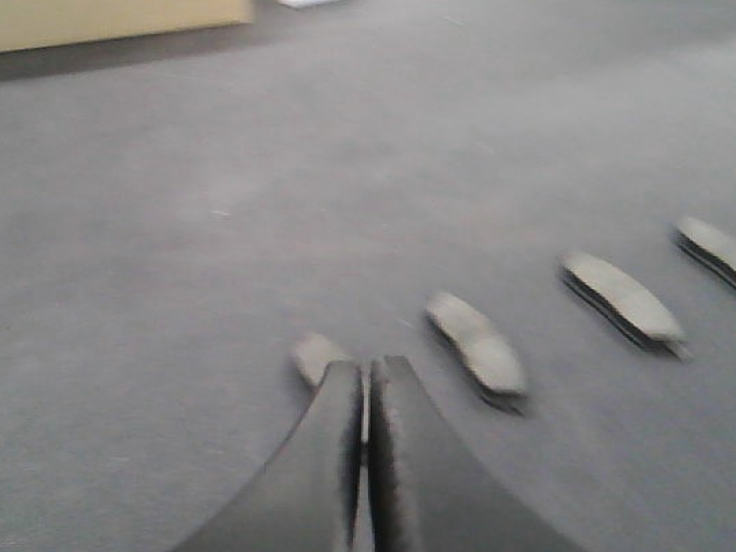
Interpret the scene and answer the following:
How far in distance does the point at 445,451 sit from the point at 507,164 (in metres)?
0.597

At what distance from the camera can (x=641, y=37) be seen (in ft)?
2.984

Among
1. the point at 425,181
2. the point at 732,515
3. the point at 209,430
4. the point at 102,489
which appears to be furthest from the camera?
the point at 425,181

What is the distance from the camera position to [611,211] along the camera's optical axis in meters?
0.583

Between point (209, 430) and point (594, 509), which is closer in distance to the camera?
point (594, 509)

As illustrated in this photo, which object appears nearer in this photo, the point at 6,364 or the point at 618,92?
the point at 6,364

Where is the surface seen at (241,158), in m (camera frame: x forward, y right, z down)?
(0.694, -0.132, -0.123)

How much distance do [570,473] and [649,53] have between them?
66.9 cm

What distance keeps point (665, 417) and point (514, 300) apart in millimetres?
131

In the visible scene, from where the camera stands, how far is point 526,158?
2.177 feet

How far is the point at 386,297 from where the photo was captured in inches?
20.06

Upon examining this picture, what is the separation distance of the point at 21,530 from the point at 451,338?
27.6 centimetres

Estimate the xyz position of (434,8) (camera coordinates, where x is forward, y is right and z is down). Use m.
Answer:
(1.055, 0.106, -0.428)

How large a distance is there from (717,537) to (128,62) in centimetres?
88.6

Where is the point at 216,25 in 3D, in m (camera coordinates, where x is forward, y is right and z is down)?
(1.026, -0.237, -0.391)

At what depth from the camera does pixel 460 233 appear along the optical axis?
1.870 feet

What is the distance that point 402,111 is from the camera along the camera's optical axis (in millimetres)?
764

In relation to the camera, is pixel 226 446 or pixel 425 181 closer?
pixel 226 446

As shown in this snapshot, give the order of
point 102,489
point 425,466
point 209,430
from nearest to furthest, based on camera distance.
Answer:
point 425,466 < point 102,489 < point 209,430

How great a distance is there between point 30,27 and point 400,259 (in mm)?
743

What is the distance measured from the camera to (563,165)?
648 millimetres

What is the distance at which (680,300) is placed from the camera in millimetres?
493

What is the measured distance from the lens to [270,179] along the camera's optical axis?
0.657m
